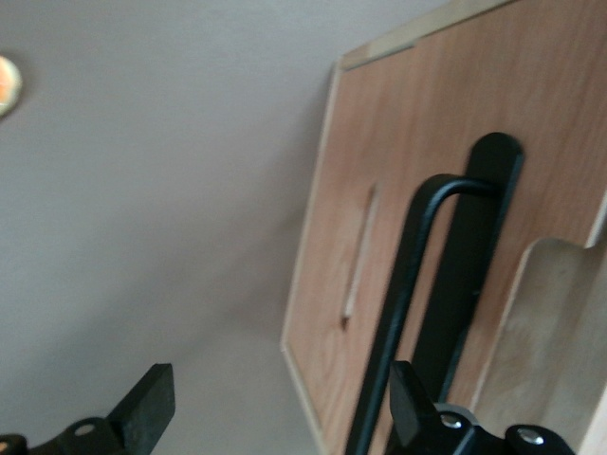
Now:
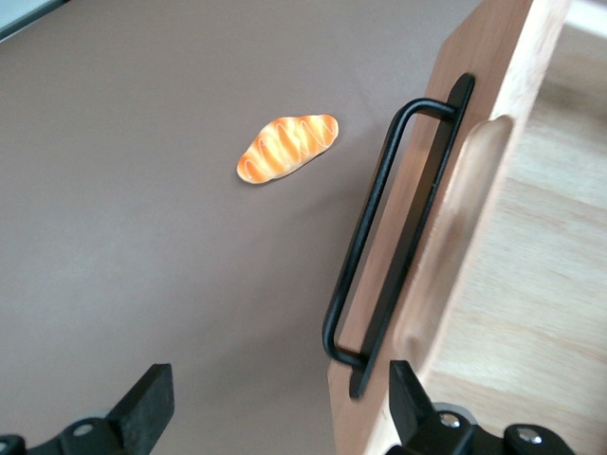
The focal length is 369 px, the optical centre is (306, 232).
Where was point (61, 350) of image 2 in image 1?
out of view
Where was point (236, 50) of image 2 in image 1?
out of view
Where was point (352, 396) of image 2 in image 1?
moved
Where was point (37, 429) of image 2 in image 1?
out of view
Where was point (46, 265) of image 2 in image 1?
out of view
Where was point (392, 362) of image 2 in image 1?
on the gripper
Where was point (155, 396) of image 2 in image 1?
on the gripper
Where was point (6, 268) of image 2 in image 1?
out of view
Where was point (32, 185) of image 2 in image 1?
out of view
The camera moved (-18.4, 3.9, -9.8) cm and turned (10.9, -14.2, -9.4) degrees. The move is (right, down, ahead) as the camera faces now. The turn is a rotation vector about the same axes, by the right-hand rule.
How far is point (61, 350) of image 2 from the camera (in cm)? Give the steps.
Same point in image 1: out of view, so can't triangulate
Estimated depth ≈ 48.0 cm
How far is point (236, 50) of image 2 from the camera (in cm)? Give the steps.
Same point in image 1: out of view, so can't triangulate
Estimated depth ≈ 46.1 cm
